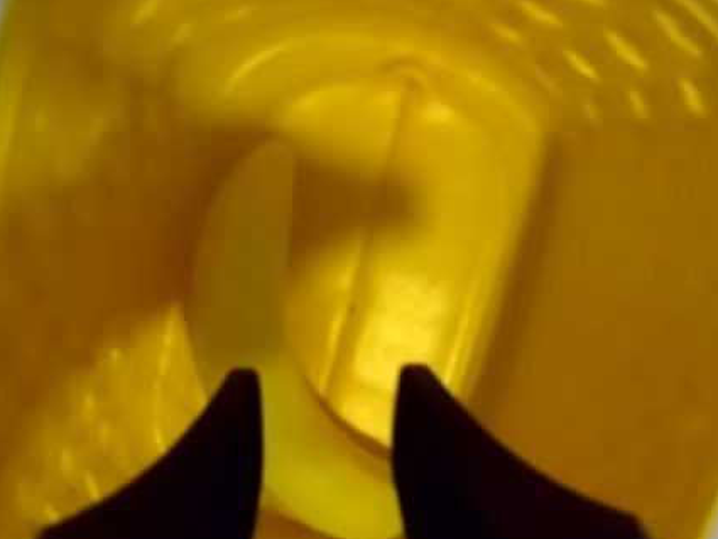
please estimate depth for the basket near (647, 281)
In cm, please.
18.2 centimetres.

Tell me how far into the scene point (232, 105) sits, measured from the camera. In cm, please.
21.0 centimetres.

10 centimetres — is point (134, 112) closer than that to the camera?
No.

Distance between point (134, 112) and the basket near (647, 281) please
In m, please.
0.160 metres.

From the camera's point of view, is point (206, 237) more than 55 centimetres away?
No.

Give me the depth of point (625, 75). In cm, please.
17.8 centimetres.

